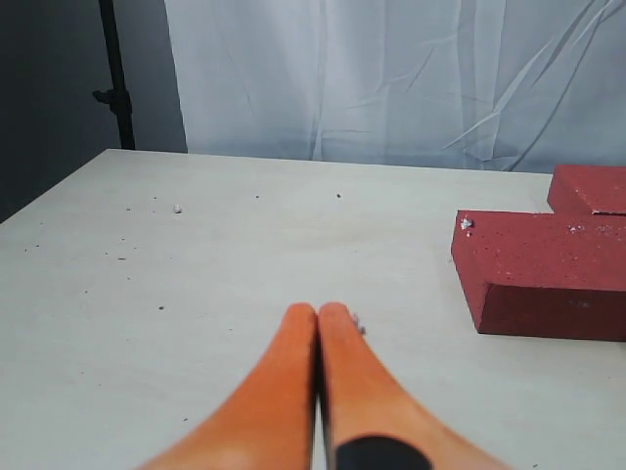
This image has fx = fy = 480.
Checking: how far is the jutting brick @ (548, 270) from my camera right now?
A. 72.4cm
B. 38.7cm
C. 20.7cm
B
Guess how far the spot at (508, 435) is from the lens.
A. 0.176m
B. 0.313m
B
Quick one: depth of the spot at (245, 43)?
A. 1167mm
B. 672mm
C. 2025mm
B
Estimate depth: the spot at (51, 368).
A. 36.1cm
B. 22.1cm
A
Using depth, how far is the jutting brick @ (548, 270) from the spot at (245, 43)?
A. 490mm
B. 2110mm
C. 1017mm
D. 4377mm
A
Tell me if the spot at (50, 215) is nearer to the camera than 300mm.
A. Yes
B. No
B
